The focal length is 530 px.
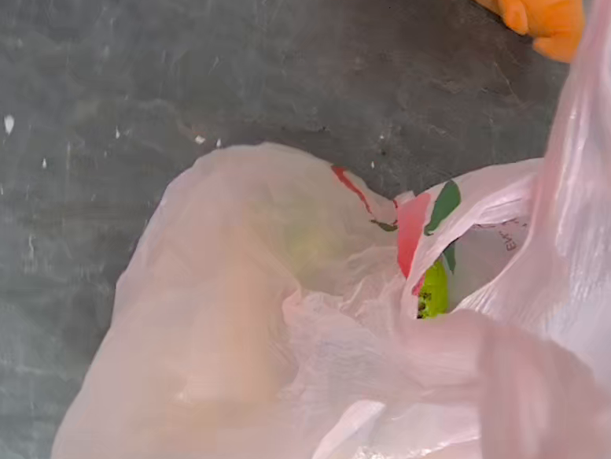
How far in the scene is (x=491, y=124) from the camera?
48.7 cm

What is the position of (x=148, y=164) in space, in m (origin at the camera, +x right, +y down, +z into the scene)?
(-0.114, -0.042, 0.375)

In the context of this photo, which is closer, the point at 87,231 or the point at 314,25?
the point at 87,231

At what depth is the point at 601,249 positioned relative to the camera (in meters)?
0.197

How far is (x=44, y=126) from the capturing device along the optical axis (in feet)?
1.172

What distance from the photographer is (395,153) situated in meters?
0.447

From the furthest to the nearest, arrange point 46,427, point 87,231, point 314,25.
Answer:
point 314,25 > point 87,231 > point 46,427

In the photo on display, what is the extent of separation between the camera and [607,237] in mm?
195

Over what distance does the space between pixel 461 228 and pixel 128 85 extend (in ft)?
0.882

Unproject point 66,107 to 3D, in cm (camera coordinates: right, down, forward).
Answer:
(-17.0, -7.9, 36.6)

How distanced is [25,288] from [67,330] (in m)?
0.037

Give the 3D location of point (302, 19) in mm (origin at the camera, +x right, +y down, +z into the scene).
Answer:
(-7, -155, 453)

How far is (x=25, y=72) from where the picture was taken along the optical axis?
0.364m

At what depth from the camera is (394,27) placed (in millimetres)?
481

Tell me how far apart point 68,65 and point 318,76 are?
190 millimetres

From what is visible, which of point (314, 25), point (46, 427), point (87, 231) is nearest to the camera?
point (46, 427)

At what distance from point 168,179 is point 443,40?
0.269 metres

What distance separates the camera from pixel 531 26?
1.596 ft

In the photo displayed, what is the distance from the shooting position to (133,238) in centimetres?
35.5

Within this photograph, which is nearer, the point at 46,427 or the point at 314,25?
the point at 46,427

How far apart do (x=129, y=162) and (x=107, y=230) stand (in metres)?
0.049

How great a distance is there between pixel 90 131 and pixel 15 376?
0.165 m
